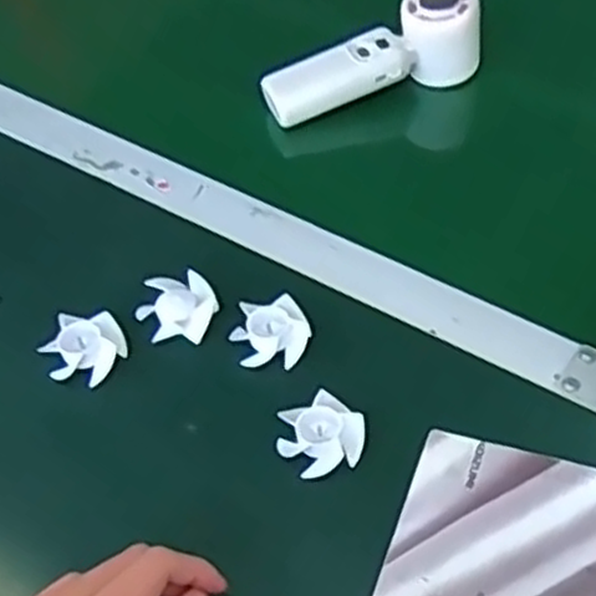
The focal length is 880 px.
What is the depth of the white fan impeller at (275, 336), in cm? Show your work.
Opposite edges: (229, 335), (312, 335)
Physical size ≈ 4.9 cm
Size in pixels = 312 - 229 = 83 px
Distance from the camera = focal length × physical size / size in pixels = 880 × 4.9 / 83 = 52.0 cm
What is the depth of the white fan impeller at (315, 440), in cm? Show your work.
Opposite edges: (320, 388), (320, 478)
Physical size ≈ 4.8 cm
Size in pixels = 478 - 388 = 90 px
Distance from the camera = focal length × physical size / size in pixels = 880 × 4.8 / 90 = 46.9 cm
